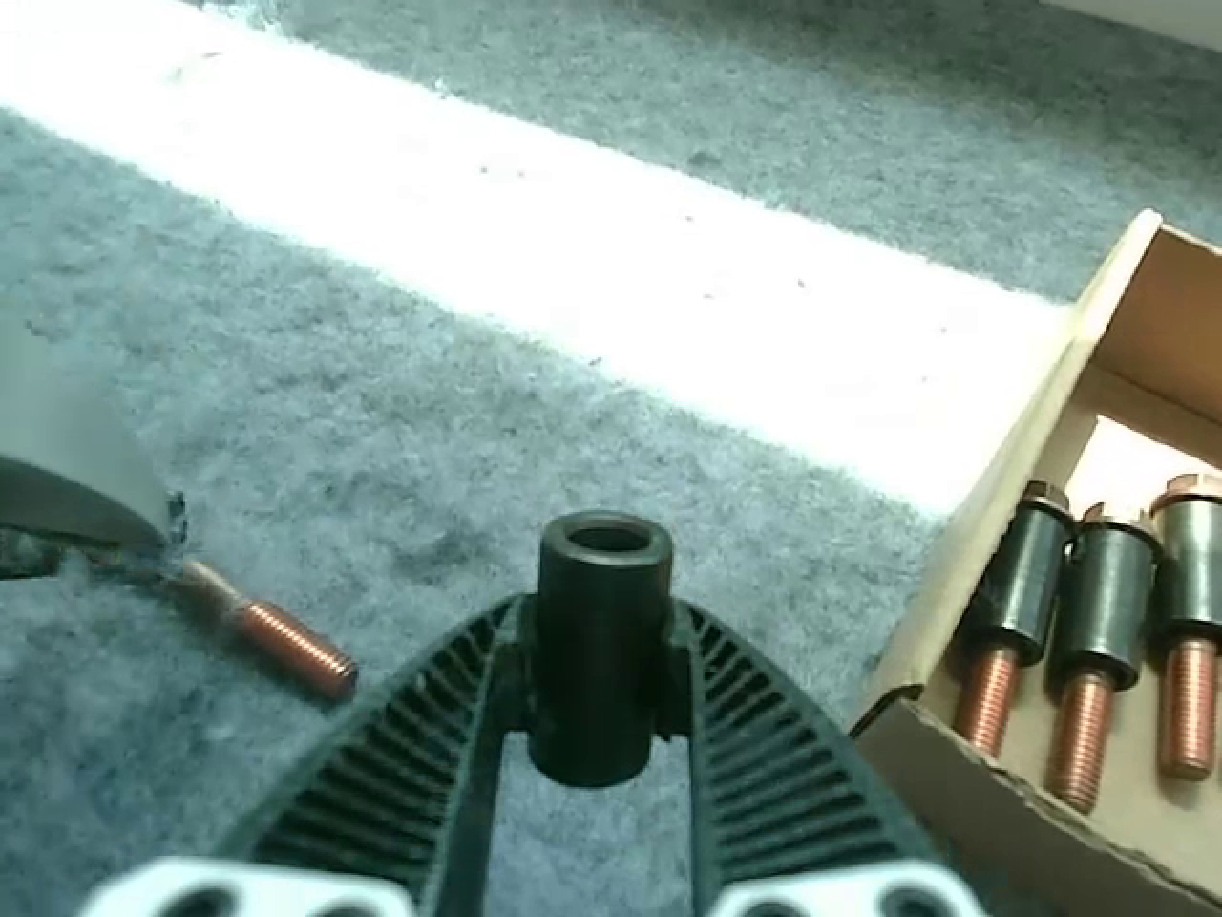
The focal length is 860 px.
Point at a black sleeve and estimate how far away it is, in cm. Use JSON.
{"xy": [606, 640], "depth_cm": 11.7}
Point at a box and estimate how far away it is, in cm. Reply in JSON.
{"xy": [1146, 308], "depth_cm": 23.5}
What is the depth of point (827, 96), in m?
0.326
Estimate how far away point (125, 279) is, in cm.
25.0
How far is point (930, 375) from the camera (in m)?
0.251
